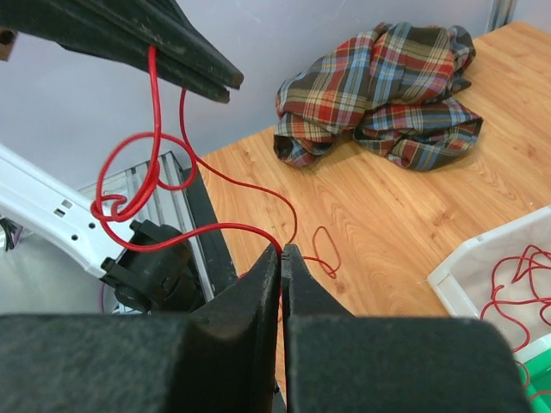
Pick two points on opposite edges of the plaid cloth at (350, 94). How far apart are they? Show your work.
True size ≈ 27.4 cm
Endpoints: (278, 92), (452, 97)
Size in the image = √((452 − 278)² + (97 − 92)²) = 174 px
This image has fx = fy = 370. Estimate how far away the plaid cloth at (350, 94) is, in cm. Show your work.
Depth = focal length × true size ÷ size in the image = 370 × 27.4 ÷ 174 = 58.3 cm
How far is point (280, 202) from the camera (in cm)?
57.1
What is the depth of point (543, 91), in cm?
61.0
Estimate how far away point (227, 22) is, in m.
0.575
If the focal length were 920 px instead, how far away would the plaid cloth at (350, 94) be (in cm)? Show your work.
Depth = focal length × true size ÷ size in the image = 920 × 27.4 ÷ 174 = 144.9 cm
